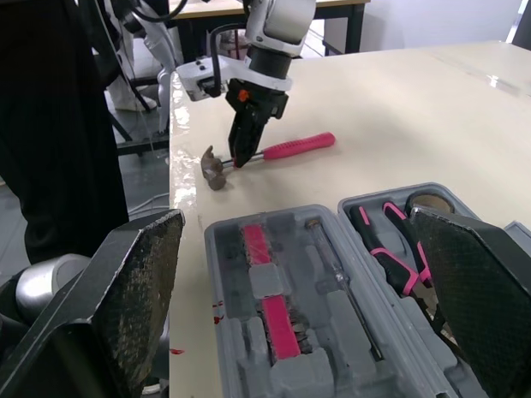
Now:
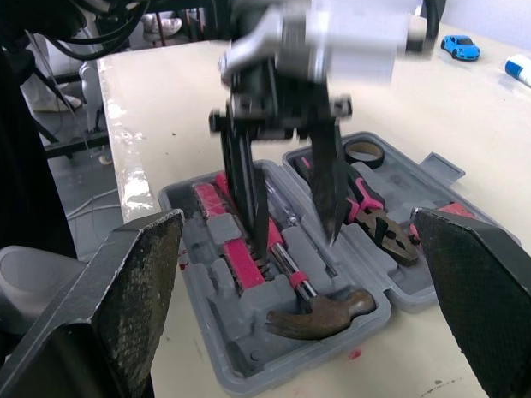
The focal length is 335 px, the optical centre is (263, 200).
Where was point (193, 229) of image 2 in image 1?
[234, 274]
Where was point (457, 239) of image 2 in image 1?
on the gripper
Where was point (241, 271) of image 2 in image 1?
[277, 336]
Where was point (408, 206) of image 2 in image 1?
hidden
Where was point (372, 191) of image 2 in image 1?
hidden
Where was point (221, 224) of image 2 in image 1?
[263, 275]
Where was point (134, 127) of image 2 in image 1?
[194, 149]
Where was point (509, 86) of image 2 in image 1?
out of view
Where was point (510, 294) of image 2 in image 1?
on the gripper
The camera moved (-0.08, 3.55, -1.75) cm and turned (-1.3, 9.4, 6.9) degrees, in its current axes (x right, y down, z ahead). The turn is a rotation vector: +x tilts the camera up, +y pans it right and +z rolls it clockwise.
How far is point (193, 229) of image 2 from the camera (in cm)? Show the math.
Same point in image 1: (234, 274)
Lens distortion: small
Corrected for the turn = (234, 274) rotated by (1.3, -9.4, -6.9) degrees = (187, 274)
Disparity in y = 274 - 229 = 45 px
Pixels from centre = 274 - 200 = 74 px
Depth = (focal length · move down - pixels from centre · move ahead) / disparity = (335 · 3.55 - 74 · (-1.75)) / 45 = (1189.25 - (-129.5)) / 45 = 1318.75 / 45 = 29.3 cm
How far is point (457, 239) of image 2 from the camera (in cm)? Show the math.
Same point in image 1: it moves with the camera, so can't triangulate
Depth by eye ≈ 7.9 cm
